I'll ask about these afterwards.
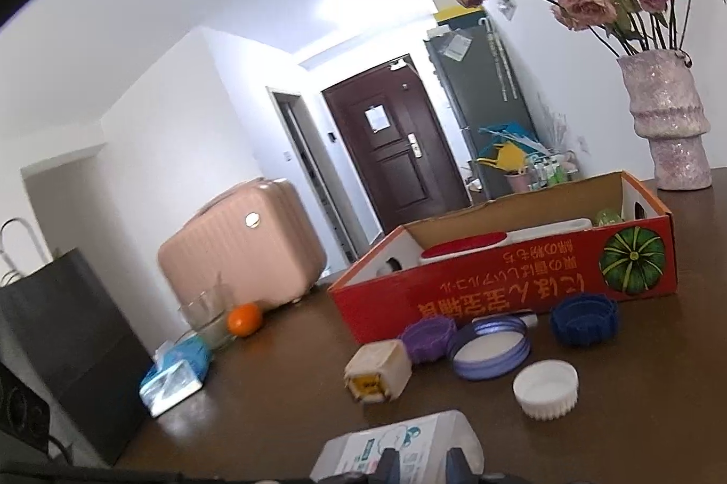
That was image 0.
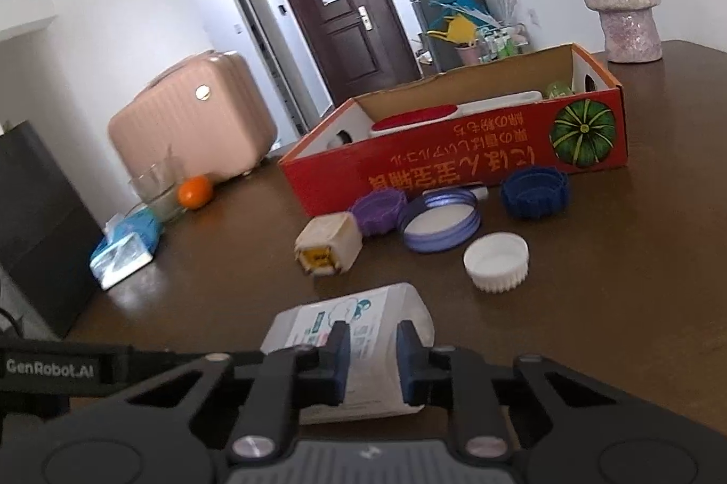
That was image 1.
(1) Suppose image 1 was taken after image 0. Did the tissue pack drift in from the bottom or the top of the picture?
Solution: the bottom
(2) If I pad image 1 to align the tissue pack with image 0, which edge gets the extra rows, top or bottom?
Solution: top
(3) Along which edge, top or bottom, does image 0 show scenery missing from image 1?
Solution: top
